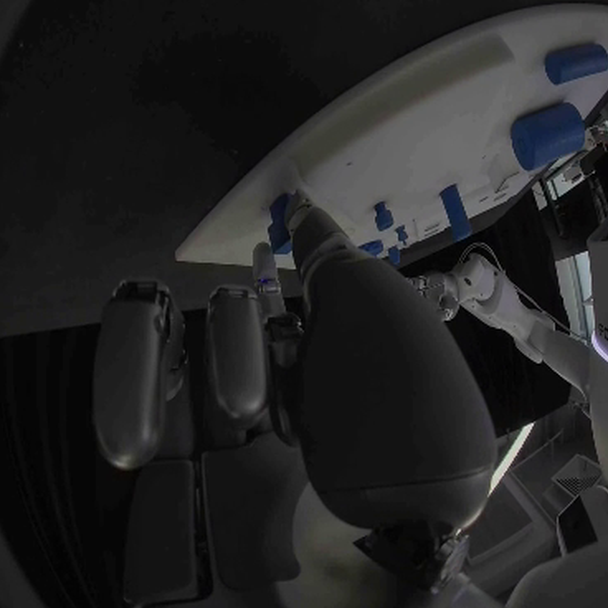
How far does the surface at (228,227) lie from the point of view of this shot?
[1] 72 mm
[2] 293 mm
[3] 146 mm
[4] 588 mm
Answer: 3
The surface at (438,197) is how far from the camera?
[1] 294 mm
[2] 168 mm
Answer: 2
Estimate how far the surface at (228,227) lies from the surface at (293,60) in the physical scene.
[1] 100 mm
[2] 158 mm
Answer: 1
